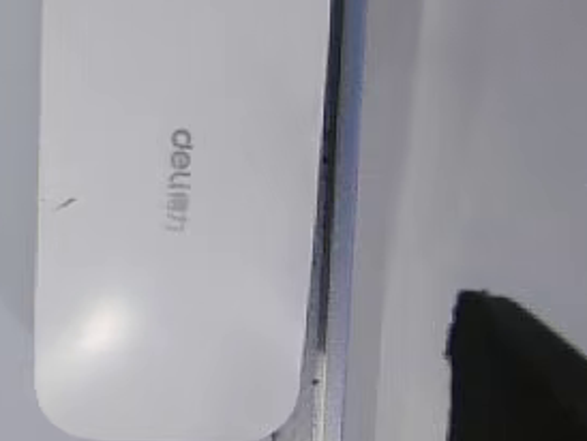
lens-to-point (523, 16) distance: 10.3 in.
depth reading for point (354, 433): 11.4 in.
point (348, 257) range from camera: 10.8 in.
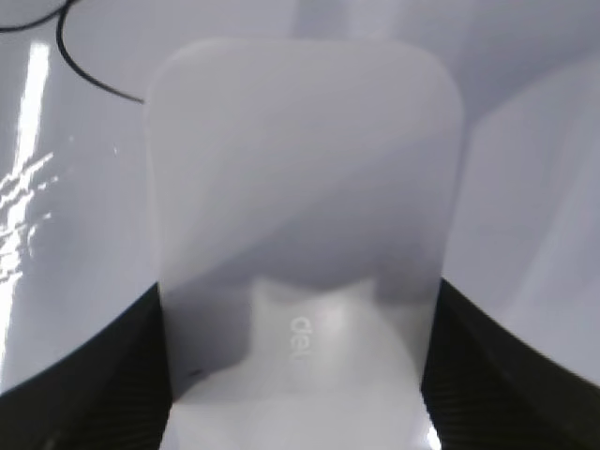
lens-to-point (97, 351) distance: 3.2 in.
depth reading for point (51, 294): 8.8 in.
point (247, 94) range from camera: 3.5 in.
